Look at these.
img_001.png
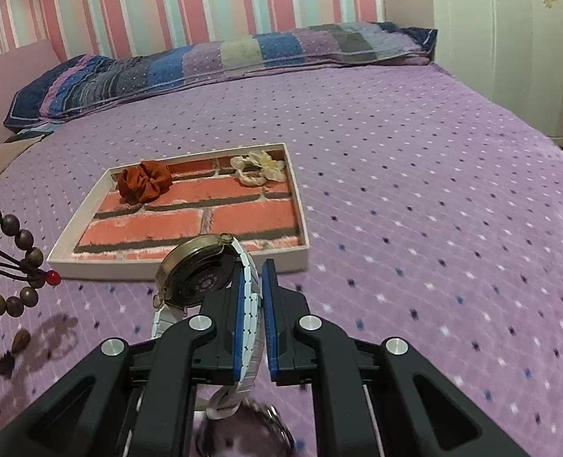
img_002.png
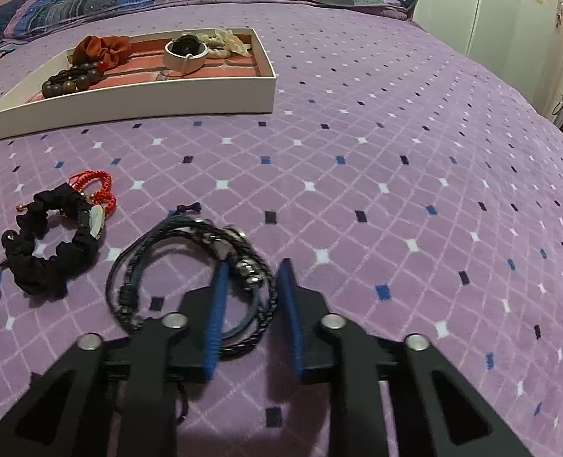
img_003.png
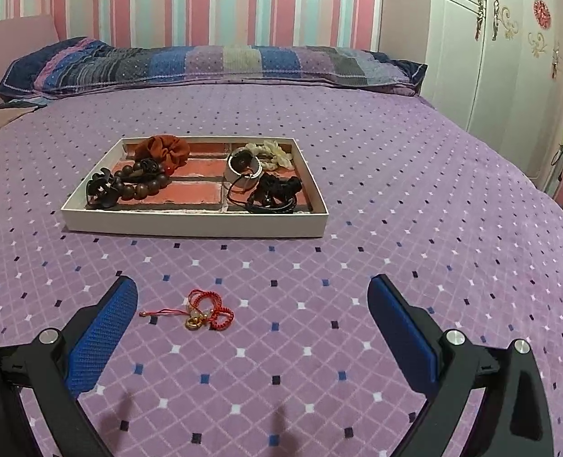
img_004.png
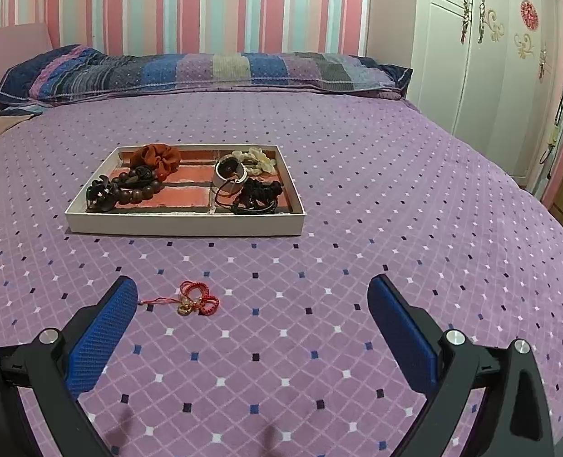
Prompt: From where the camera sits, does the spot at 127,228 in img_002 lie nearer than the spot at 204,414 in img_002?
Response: No

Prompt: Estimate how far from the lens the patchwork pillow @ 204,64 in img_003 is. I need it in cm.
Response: It's about 98.1 cm away.

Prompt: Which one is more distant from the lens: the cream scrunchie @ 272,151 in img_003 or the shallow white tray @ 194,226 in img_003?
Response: My answer is the cream scrunchie.

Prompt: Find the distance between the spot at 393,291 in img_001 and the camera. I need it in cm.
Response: 25.5 cm from the camera.

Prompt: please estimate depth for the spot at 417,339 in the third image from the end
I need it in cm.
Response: Somewhere near 7.0 cm.

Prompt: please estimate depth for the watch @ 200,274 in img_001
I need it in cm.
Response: The depth is 12.2 cm.

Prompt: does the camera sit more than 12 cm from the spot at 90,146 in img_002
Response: Yes

